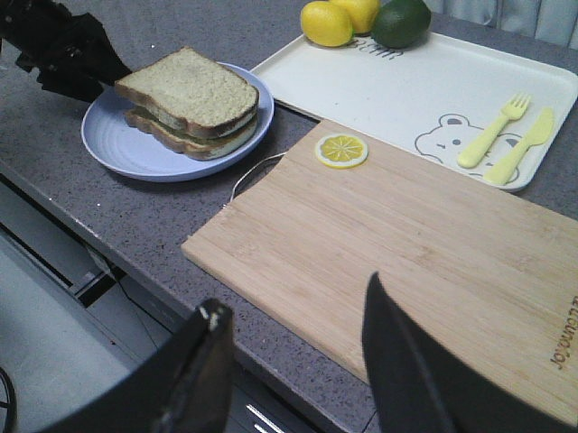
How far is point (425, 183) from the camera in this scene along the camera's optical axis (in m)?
0.452

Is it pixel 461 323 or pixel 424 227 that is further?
pixel 424 227

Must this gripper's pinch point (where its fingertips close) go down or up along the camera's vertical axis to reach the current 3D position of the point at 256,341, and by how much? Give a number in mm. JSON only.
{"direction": "down", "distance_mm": 78}

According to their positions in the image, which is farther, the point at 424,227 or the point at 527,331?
the point at 424,227

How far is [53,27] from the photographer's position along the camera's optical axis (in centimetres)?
49.5

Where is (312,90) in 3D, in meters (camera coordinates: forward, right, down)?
(0.598, 0.036, -0.155)

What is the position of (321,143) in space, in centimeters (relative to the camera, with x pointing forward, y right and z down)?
(49.6, 4.0, -6.9)

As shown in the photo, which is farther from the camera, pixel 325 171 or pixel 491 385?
pixel 325 171

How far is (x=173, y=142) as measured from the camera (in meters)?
0.505

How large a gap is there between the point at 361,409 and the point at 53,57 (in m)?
0.482

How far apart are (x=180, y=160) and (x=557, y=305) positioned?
0.392 m

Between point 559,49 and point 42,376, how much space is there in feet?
4.621

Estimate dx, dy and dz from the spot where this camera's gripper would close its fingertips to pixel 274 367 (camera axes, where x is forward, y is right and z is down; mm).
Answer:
(230, -12, 94)

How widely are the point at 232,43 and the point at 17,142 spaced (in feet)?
1.107

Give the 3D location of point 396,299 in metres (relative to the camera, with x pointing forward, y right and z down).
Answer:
(0.363, 0.089, 0.077)

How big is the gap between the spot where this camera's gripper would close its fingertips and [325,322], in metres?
0.245

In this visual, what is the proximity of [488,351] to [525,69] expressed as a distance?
44.0 centimetres

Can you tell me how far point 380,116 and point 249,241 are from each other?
0.253 metres

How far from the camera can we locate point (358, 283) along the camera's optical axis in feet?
1.230

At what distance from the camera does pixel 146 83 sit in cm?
50.9

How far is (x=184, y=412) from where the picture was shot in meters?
0.074

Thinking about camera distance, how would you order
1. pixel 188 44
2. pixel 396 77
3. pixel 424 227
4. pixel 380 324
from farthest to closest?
pixel 188 44 > pixel 396 77 > pixel 424 227 > pixel 380 324

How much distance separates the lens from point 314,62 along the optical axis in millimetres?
646

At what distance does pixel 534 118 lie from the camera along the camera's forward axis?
21.13 inches

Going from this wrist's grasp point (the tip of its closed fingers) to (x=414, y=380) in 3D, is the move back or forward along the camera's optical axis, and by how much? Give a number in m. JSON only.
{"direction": "back", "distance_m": 0.042}

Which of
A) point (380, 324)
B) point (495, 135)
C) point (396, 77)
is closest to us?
point (380, 324)

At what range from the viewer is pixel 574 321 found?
34.3 centimetres
